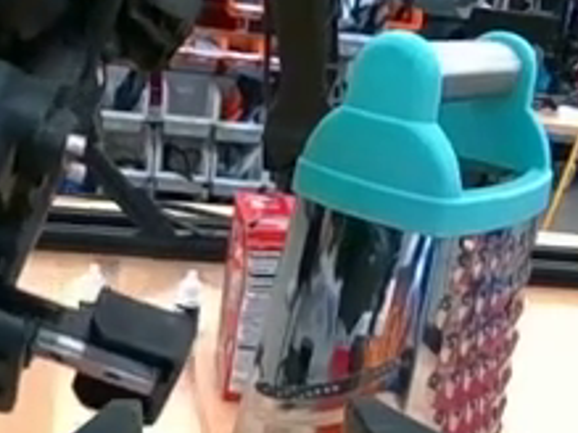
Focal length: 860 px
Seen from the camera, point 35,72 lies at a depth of 29 cm.
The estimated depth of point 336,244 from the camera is 36 cm.
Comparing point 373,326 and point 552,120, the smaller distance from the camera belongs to point 373,326.
